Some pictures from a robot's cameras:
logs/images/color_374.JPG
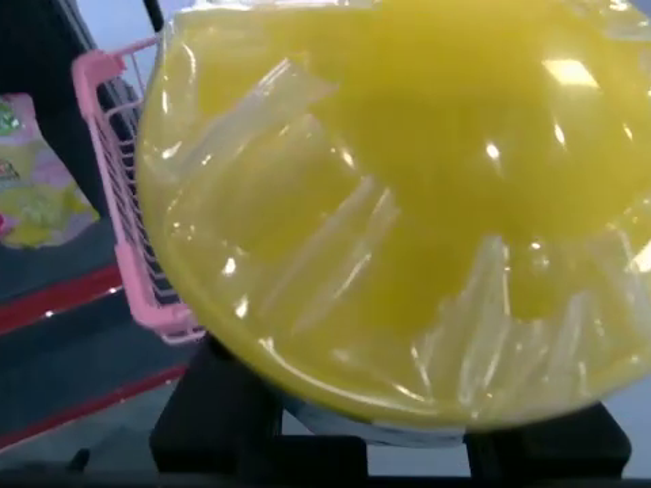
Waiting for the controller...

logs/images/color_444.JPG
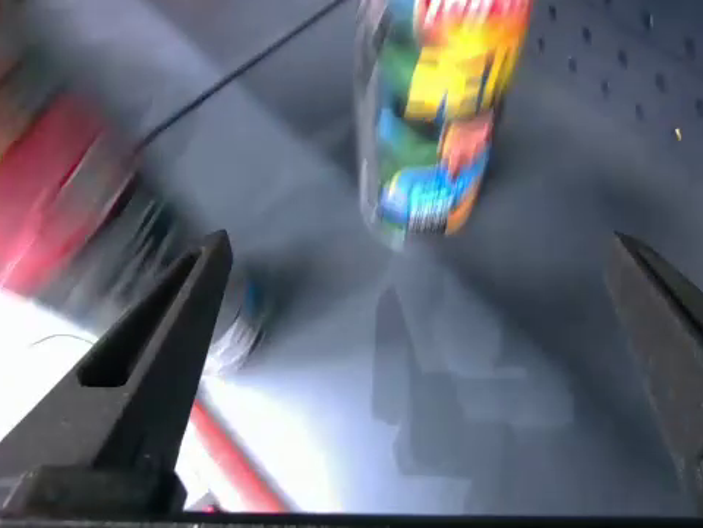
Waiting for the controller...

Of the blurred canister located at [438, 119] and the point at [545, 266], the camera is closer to the blurred canister located at [438, 119].
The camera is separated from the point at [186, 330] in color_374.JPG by 14.2 inches.
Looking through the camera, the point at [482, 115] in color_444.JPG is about 6.8 inches away.
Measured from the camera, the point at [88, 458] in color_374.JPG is 37.2 inches away.
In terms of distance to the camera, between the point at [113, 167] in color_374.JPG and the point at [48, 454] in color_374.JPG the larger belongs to the point at [48, 454] in color_374.JPG.
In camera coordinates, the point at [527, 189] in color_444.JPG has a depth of 11.0 inches.
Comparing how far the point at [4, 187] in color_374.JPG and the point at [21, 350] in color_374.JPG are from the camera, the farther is the point at [21, 350] in color_374.JPG.
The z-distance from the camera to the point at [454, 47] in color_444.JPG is 5.5 inches.
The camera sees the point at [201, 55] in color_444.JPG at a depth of 13.3 inches.
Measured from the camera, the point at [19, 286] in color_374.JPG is 22.5 inches away.
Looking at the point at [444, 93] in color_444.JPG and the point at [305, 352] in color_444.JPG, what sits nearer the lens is the point at [444, 93] in color_444.JPG.
